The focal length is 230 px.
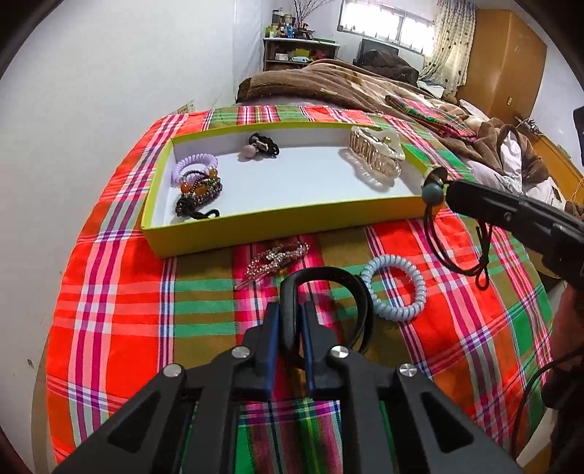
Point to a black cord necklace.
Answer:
[454, 252]

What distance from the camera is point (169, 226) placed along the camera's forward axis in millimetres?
127

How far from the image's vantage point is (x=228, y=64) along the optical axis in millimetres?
1135

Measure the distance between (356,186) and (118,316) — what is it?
241 mm

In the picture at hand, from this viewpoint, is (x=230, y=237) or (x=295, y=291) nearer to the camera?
(x=295, y=291)

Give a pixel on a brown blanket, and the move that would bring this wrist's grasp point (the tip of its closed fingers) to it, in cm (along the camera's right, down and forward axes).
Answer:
[329,84], offset (10.9, -47.9, 34.1)

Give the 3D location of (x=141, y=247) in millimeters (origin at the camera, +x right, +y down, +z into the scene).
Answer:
(-120, -3, 154)

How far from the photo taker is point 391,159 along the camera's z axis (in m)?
0.21

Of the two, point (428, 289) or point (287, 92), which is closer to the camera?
point (428, 289)

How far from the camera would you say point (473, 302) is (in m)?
0.14

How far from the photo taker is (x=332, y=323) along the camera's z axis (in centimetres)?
13.6

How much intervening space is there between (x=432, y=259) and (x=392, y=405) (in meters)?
0.15

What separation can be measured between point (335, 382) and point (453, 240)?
0.667ft

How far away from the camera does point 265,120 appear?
300 millimetres

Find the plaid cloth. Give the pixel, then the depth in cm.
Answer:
(120, 310), 12.3 cm

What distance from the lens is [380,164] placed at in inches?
8.58

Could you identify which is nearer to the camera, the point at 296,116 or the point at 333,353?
the point at 333,353

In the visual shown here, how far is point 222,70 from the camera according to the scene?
1.12 m

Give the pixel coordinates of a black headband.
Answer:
(329, 281)

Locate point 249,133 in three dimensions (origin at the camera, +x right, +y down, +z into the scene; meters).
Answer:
(-0.045, -0.136, 0.233)

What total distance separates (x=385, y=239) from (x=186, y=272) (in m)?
0.16

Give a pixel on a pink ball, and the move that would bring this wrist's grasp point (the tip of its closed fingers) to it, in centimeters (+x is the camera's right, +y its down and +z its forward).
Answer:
(248, 151), offset (-4.3, -14.3, 9.5)
